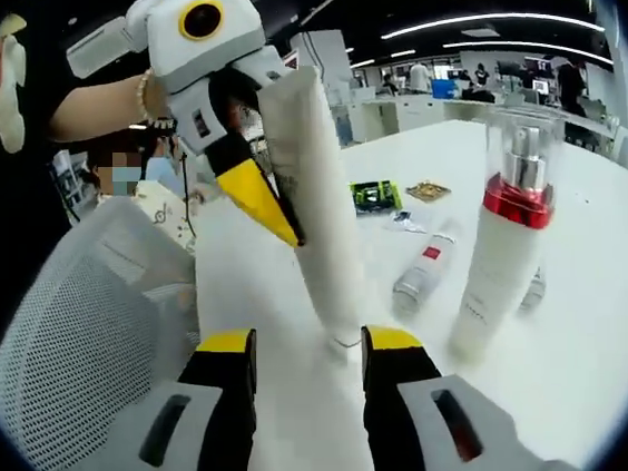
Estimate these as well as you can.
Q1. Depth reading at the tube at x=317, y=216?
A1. 0.101 metres

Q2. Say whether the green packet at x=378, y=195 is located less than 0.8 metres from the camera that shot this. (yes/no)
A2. yes

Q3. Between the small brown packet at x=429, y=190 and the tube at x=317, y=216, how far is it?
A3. 0.339 metres

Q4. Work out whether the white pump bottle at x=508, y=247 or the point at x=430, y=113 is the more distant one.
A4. the point at x=430, y=113

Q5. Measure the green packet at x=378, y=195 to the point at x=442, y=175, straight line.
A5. 0.156 metres

